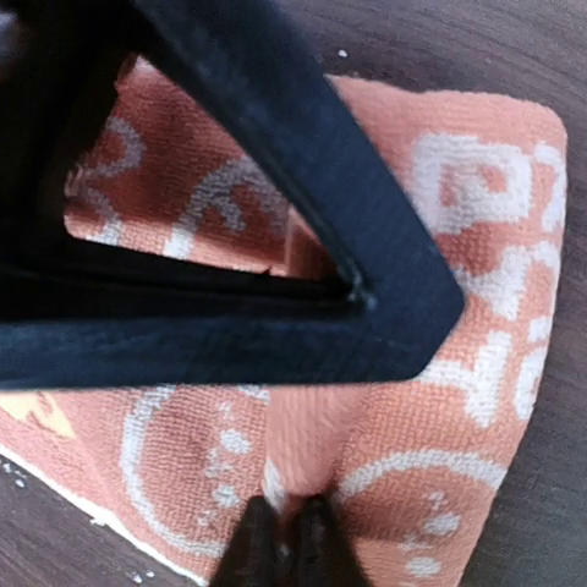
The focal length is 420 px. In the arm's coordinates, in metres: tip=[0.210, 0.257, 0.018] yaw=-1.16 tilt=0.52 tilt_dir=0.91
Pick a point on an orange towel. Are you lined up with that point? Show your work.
Orange towel: pixel (166, 461)
Where the gripper would land: (296, 497)
Offset right in the image ≈ -0.025 m
Offset up in the image ≈ 0.015 m
Image right, in the arm's axes = (cos(yaw), sin(yaw)) = (cos(-1.16), sin(-1.16)) = (0.399, -0.917)
Image up, in the arm's axes = (-sin(yaw), cos(yaw)) = (0.917, 0.399)
Move = offset right × image right + offset up × image up = -0.025 × (0.399, -0.917) + 0.015 × (0.917, 0.399) = (0.004, 0.029) m
Target = tip + move = (0.210, 0.257) + (0.004, 0.029) = (0.214, 0.286) m
Distance to move = √(0.004² + 0.029²) = 0.029 m
Lined up (within 0.02 m)? 0.029 ≥ 0.02, so no
